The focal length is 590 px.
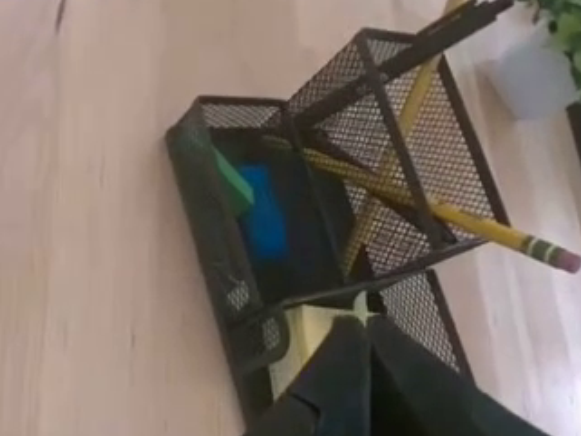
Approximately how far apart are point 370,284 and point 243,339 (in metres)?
0.062

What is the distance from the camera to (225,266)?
270 mm

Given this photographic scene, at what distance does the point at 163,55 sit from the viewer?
12.46 inches

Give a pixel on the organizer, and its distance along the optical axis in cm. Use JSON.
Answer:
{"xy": [333, 201], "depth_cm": 29.1}

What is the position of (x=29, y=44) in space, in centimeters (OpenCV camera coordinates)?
(-11.8, -7.8, 27.4)

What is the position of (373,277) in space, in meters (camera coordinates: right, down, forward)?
(0.040, 0.028, 0.276)

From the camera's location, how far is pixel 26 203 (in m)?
0.245

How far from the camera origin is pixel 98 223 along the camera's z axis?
26.0 centimetres

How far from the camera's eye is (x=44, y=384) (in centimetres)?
22.1

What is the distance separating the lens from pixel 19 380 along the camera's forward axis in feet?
0.713

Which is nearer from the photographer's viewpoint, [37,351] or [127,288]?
[37,351]

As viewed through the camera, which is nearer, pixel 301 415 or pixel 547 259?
pixel 301 415

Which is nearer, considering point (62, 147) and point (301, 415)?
point (301, 415)

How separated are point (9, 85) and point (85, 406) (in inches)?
5.54

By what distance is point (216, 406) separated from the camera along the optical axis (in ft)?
0.844

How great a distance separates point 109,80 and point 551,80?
34.7cm

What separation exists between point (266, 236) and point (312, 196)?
3.1 cm

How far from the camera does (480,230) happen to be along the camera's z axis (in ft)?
0.724
